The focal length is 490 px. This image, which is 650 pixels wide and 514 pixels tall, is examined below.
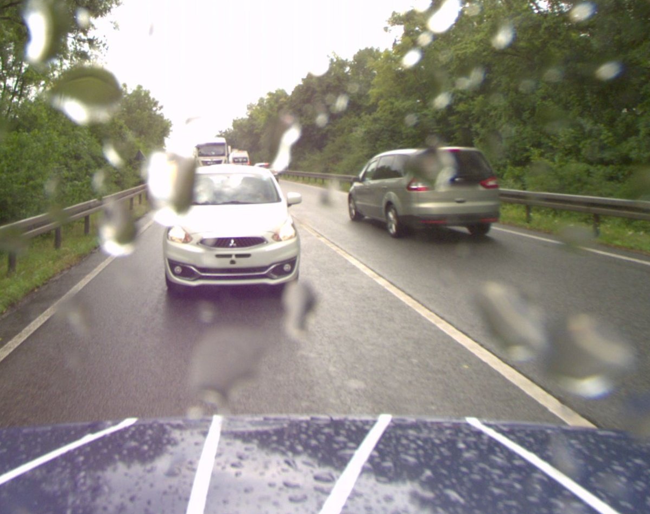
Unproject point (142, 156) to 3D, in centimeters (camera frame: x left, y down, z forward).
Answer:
(1194, -633, 3006)

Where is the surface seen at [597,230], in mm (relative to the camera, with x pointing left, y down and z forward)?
(-4759, -589, 10325)

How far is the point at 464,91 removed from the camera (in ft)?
74.3

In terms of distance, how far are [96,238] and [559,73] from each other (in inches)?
642

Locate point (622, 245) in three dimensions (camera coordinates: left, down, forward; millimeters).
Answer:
(-5089, -326, 10258)

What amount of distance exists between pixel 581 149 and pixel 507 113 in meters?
3.73

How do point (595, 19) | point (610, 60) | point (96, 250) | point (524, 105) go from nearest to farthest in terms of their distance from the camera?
point (96, 250) → point (595, 19) → point (610, 60) → point (524, 105)

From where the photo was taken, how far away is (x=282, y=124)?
5914 centimetres

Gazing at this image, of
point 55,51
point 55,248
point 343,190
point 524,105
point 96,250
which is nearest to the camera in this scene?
point 96,250

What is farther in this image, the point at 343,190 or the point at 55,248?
the point at 343,190

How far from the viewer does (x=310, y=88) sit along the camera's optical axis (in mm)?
45609

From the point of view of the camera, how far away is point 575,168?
14359 mm

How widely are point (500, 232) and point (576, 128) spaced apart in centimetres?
939

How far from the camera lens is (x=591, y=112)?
15.5 meters

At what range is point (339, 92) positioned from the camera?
47887mm

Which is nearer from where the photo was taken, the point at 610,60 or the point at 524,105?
the point at 610,60

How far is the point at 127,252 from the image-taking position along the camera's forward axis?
8983mm

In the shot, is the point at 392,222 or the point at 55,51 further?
the point at 55,51

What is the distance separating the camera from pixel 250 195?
781 centimetres

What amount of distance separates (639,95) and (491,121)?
475 cm

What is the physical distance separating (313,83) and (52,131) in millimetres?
31063

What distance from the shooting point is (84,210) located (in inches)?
367

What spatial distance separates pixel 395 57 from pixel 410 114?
3219mm
